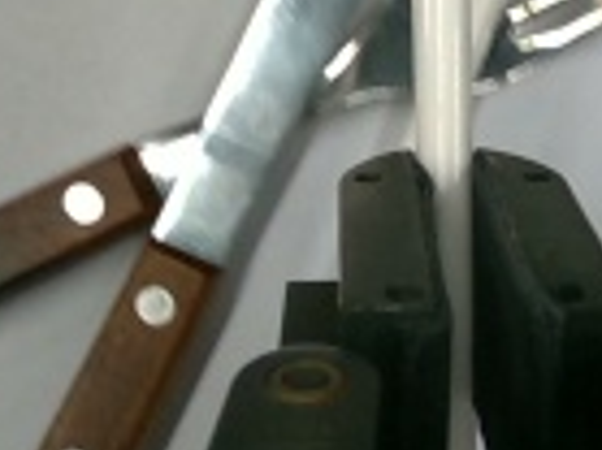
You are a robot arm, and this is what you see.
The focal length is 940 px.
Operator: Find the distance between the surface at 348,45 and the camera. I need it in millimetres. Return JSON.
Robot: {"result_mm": 159}
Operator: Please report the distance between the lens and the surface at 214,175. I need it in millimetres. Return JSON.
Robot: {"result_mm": 154}
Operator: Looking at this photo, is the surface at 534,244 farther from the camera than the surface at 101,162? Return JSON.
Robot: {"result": false}
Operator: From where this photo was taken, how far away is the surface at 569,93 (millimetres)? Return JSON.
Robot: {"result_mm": 159}
